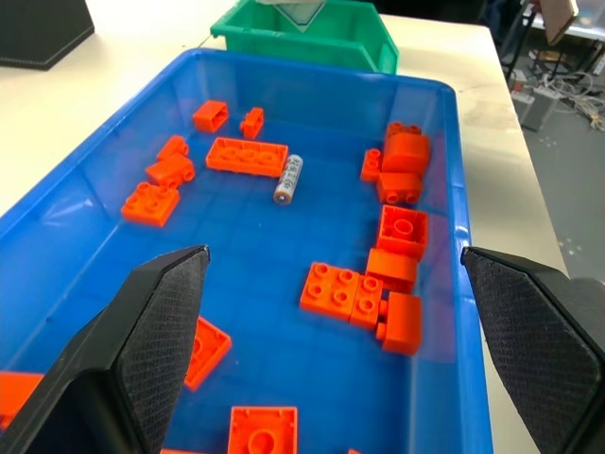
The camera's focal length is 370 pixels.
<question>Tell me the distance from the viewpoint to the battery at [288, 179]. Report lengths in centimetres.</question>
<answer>I'd estimate 27.3 centimetres.</answer>
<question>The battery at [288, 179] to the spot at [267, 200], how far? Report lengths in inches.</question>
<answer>Approximately 0.9 inches.</answer>
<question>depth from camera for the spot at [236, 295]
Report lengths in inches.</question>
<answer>8.7 inches or so.</answer>
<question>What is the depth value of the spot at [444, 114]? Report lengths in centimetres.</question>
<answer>Roughly 27.4 centimetres from the viewpoint.</answer>
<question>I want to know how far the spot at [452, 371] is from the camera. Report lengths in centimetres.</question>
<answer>It's 14.5 centimetres away.</answer>
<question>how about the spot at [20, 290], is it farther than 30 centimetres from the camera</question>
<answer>No.</answer>
